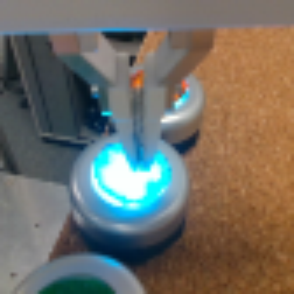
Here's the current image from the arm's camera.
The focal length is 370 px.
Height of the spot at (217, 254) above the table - 0.000 m.
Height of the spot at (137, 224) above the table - 0.034 m.
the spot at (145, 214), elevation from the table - 0.036 m.
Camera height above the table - 0.200 m.
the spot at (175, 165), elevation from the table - 0.038 m.
